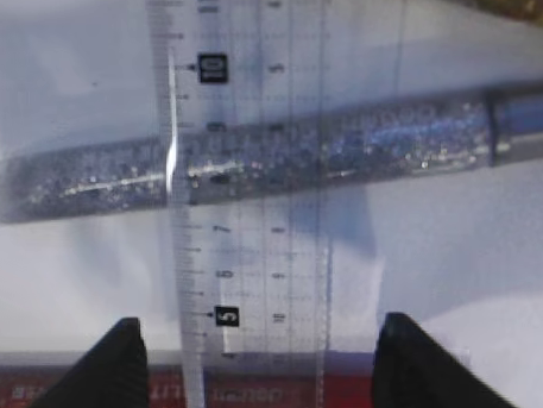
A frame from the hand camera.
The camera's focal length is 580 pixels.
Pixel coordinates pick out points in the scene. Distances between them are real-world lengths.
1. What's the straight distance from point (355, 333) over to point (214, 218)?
around 46 mm
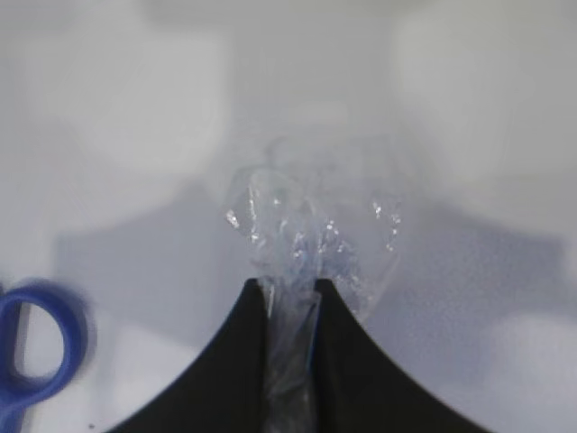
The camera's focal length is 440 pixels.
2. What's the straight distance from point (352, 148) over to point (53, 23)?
around 99 mm
